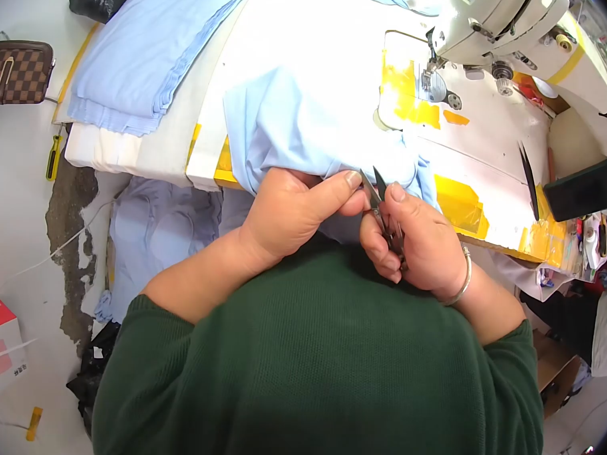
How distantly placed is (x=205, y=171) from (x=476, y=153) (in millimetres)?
356

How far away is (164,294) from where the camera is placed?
0.775 ft

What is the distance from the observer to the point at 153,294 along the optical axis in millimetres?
242

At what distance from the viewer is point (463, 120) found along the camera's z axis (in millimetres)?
262

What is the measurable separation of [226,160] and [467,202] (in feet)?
1.00

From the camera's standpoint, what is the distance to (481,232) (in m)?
0.27

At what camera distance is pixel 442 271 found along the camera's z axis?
17.3cm

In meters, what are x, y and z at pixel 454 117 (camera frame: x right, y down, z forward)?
(0.208, -0.148, 0.262)

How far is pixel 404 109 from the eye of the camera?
0.869ft

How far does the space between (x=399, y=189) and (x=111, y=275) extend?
81.0 centimetres

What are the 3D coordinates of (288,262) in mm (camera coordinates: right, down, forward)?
(-15, 35, 247)

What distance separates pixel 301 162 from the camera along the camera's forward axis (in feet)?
0.61

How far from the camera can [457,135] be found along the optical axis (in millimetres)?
263

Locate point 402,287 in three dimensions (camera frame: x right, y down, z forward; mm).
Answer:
(95, 57, 216)

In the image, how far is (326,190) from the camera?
185 millimetres

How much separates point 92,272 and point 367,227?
0.78 m
